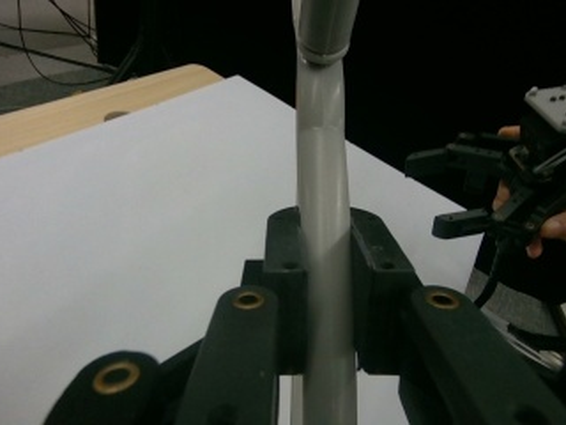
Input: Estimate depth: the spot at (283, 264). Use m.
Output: I'd estimate 0.079m.
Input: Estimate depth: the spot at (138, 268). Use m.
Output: I'd estimate 0.371m.
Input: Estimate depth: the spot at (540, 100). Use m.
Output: I'd estimate 0.301m.
